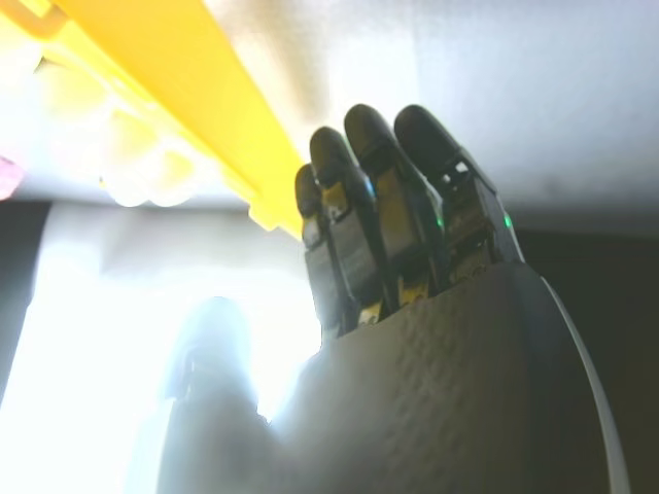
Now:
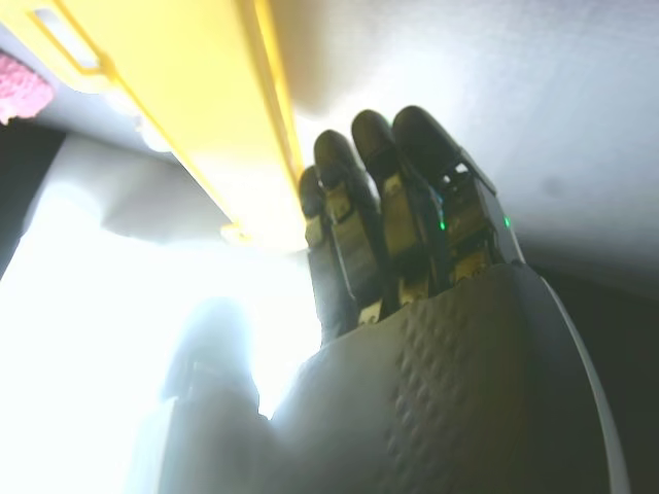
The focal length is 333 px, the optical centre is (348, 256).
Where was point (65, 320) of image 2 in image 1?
[80, 373]
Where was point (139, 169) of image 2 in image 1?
[120, 220]
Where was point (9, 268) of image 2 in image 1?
[23, 335]
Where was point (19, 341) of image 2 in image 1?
[43, 400]
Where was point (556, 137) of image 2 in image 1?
[454, 109]
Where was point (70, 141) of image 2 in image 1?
[56, 208]
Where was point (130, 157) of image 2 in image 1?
[110, 211]
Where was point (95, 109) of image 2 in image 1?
[62, 176]
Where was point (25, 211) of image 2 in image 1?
[28, 280]
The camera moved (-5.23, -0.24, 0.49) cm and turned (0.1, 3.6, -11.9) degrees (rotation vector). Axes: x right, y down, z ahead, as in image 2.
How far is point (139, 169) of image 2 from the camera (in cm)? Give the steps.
Same point in image 1: (120, 220)
Lens distortion: small
Without the rotation = (120, 220) rotated by (-0.1, -3.6, 11.9) degrees = (101, 168)
Disparity in x = 101 - 139 = -38 px
Pixels from centre = 101 - 348 = -247 px
Depth = (focal length · move right - pixels from centre · move ahead) / disparity = (333 · (-5.23) - (-247) · 0.49) / (-38) = (-1741.59 - (-121.03)) / (-38) = -1620.56 / (-38) = 42.6 cm
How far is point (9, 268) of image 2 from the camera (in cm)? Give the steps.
Same point in image 1: (23, 335)
Lens distortion: too large to triangulate
Depth ≈ 37.7 cm
